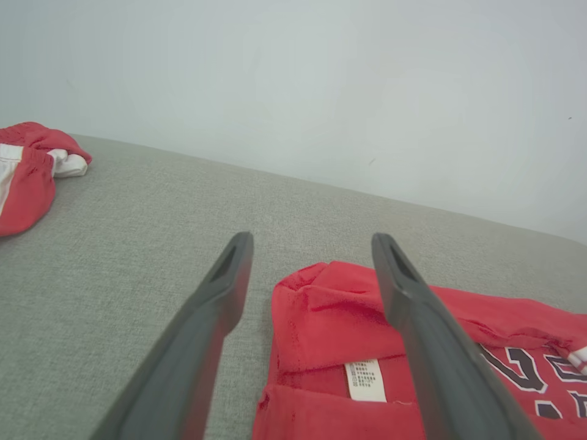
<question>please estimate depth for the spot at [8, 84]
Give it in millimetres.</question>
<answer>Roughly 519 millimetres from the viewpoint.</answer>
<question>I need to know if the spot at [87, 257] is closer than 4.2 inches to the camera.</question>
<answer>No</answer>
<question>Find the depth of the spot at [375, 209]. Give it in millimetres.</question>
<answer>Approximately 402 millimetres.</answer>
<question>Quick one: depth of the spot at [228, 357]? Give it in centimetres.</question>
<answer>18.1 centimetres.</answer>
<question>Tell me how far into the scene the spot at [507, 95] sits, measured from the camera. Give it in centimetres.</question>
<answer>That's 56.2 centimetres.</answer>
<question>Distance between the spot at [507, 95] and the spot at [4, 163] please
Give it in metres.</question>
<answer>0.761 metres</answer>
